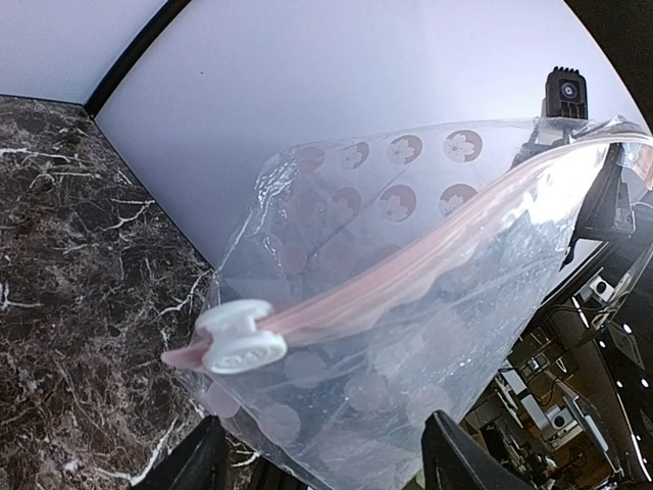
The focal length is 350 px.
From where the picture was taken, point (172, 203) is about 695 mm away.
The depth of point (193, 192) is 686 mm.
The distance from the camera to point (132, 15) is 540 mm.
Straight-line distance, point (195, 44) to point (193, 192): 319 mm.
As far as I can tell, point (525, 61) is 545 mm from the camera.
